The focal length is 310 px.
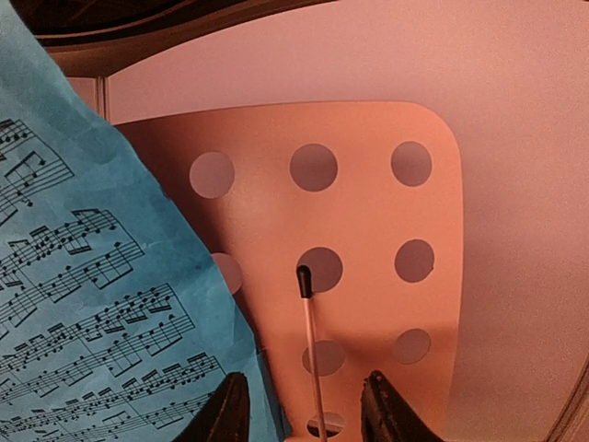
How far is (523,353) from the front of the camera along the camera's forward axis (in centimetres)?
46.7

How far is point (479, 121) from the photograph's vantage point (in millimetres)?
411

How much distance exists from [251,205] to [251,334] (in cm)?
5.7

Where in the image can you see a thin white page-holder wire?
(311, 350)

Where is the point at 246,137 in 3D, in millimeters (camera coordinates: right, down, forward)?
(-22, -34, 127)

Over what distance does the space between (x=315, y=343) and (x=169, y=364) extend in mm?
66

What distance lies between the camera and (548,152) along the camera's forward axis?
1.247 feet

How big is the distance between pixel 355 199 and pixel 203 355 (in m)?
0.095

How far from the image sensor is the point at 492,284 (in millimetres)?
469

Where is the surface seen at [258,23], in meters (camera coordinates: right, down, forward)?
(-0.075, -0.359, 0.494)

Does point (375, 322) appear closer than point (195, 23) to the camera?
Yes

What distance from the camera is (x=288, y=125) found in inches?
5.01

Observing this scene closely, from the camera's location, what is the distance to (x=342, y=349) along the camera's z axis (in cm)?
13.7

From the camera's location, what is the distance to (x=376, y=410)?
72 mm

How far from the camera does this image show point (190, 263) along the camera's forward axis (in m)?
0.124

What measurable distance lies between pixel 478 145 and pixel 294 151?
41.9 centimetres

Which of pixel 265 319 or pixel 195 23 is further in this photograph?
pixel 195 23

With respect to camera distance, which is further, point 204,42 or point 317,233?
point 204,42
